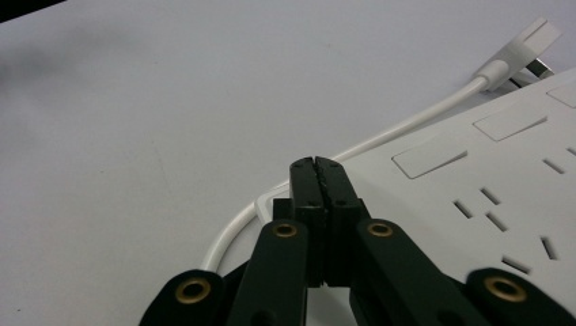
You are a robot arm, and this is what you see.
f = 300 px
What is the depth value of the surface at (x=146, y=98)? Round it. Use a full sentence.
The surface at (x=146, y=98) appears at a camera distance of 23 centimeters.
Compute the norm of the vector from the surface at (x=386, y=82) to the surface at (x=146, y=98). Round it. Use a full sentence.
Going straight from the surface at (x=386, y=82) to the surface at (x=146, y=98) covers 18 centimeters.
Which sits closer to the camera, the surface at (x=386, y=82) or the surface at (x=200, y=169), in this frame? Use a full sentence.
Weighing the surface at (x=386, y=82) against the surface at (x=200, y=169) for camera distance, the nearer is the surface at (x=200, y=169).
